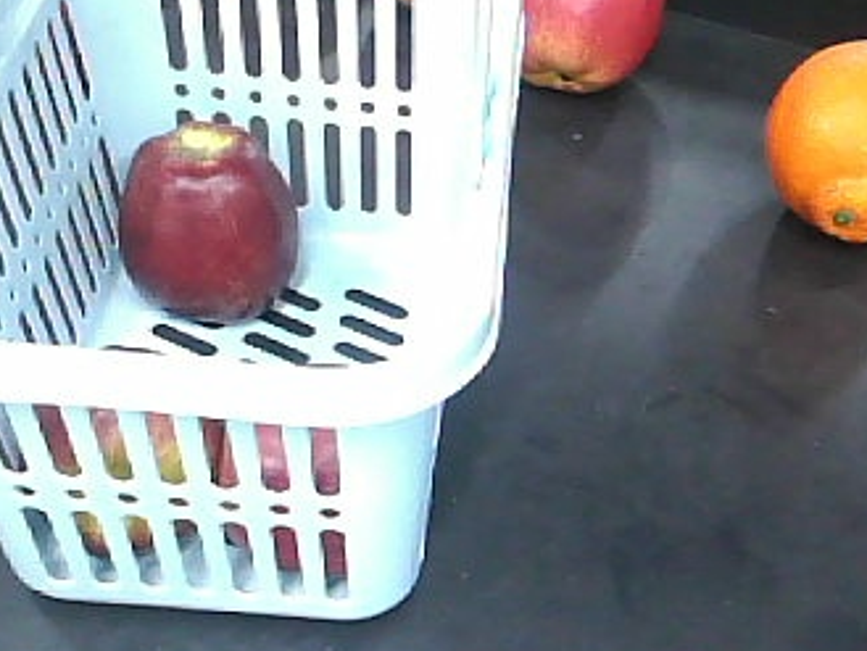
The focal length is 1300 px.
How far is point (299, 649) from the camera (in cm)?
48.2
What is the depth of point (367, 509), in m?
0.43
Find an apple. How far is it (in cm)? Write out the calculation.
Location: (209, 220)
Opposite edges: (209, 122), (209, 320)
Span in the image = 320 - 122 = 198 px
Actual span ≈ 8.1 cm
Depth = focal length * actual span / span in the image = 1300 * 8.1 / 198 = 53.2 cm
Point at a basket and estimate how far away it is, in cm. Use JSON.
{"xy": [462, 180], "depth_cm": 43.9}
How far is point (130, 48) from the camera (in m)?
0.55
